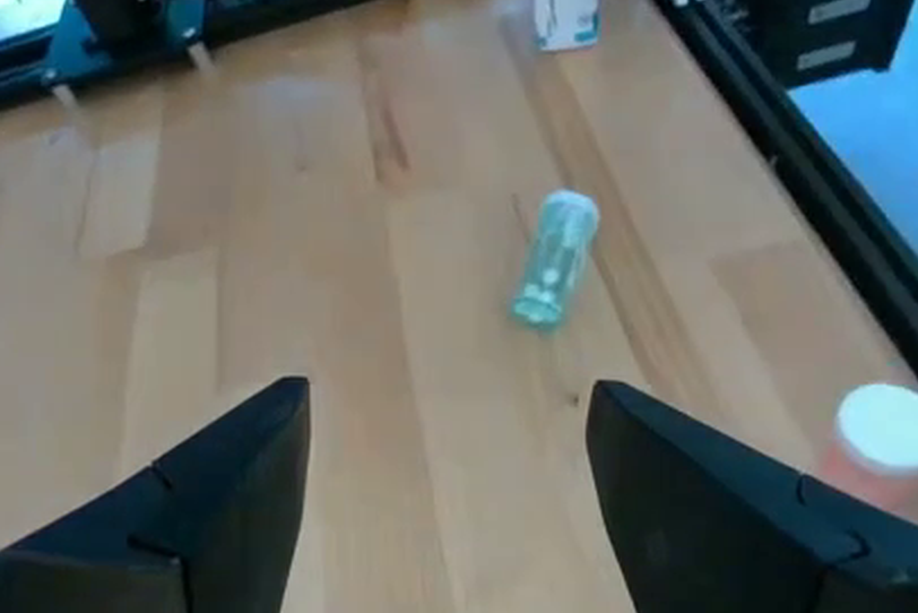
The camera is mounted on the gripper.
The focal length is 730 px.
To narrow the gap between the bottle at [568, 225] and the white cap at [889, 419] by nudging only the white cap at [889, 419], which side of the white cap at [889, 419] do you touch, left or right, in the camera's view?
right
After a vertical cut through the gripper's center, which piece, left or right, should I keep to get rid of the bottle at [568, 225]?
left
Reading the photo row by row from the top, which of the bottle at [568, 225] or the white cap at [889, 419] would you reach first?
the bottle
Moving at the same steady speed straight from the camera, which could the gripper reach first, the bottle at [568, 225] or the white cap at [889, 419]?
the white cap
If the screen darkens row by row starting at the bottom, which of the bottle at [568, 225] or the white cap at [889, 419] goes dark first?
the white cap
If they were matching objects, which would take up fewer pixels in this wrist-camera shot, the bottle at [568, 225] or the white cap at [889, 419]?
the bottle
